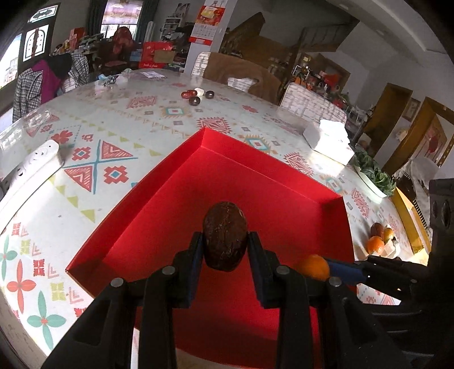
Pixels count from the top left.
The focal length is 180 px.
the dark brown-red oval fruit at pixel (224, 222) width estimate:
0.028 metres.
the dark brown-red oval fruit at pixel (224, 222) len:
0.048 metres.
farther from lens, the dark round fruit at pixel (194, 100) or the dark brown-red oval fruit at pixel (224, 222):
The dark round fruit.
